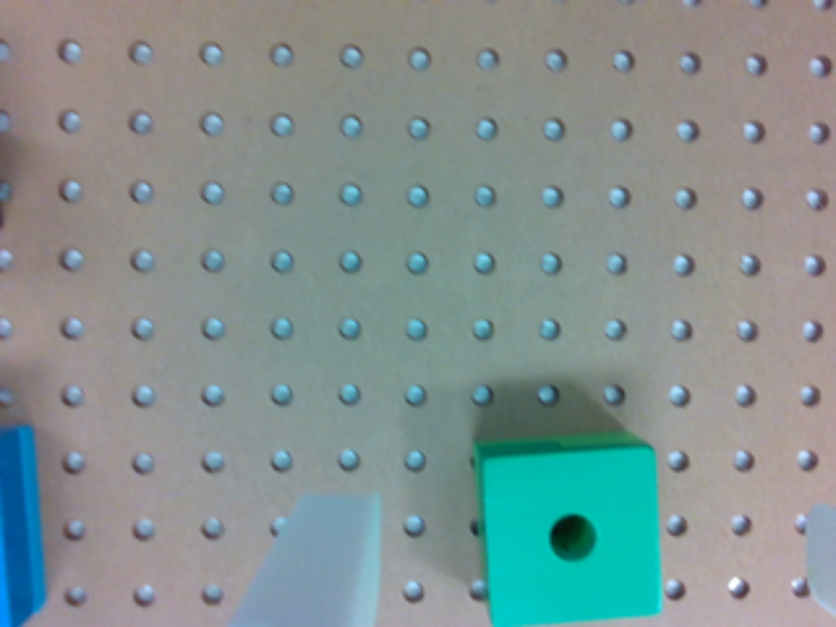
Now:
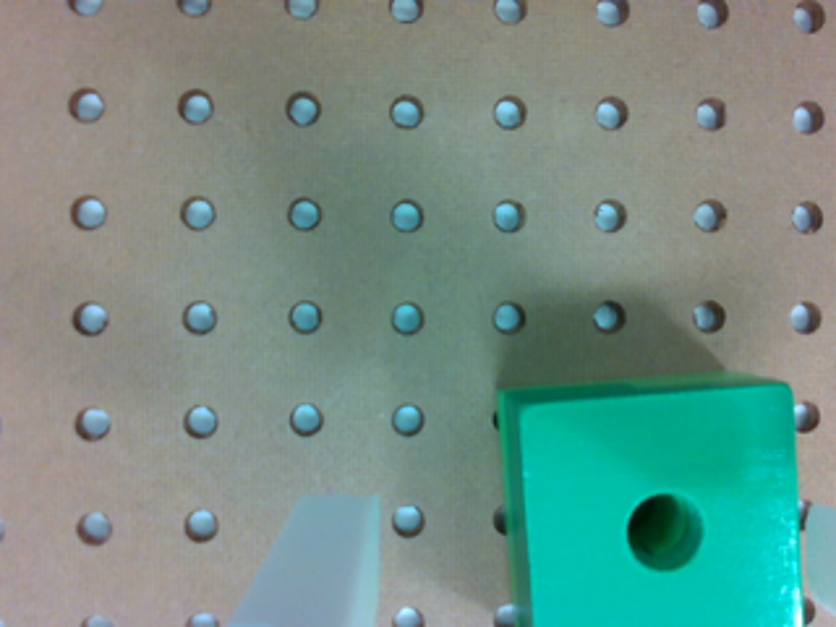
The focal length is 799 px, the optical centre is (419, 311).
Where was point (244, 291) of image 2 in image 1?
[310, 377]
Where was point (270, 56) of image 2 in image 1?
[329, 226]
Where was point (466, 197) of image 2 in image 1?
[455, 317]
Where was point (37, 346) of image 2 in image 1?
[179, 412]
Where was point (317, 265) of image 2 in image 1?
[357, 360]
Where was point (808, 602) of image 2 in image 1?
[679, 583]
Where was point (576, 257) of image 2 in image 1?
[527, 356]
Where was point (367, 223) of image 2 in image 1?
[390, 333]
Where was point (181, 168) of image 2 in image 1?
[271, 298]
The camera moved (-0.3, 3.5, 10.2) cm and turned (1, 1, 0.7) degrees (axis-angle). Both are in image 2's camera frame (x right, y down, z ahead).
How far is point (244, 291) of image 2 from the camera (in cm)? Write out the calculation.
Same point in image 1: (310, 377)
Lens distortion: small
With the camera's turn undone = (310, 377) rotated by (-1, -1, -0.7) degrees = (296, 393)
Disparity in y = 393 − 291 = 102 px
Pixels from centre = 393 − 311 = 82 px
Depth = (focal length × move down − pixels from centre × move ahead) ÷ disparity = (799 × 3.5 − 82 × 10.2) ÷ 102 = (2796.5 − 836.4) ÷ 102 = 1960.1 ÷ 102 = 19.2 cm
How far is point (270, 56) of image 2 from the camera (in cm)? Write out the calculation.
Same point in image 1: (329, 226)
Lens distortion: small
With the camera's turn undone = (329, 226) rotated by (-1, -1, -0.7) degrees = (314, 241)
Disparity in y = 241 − 56 = 185 px
Pixels from centre = 241 − 311 = -70 px
Depth = (focal length × move down − pixels from centre × move ahead) ÷ disparity = (799 × 3.5 − (-70) × 10.2) ÷ 185 = (2796.5 − (-714)) ÷ 185 = 3510.5 ÷ 185 = 19.0 cm
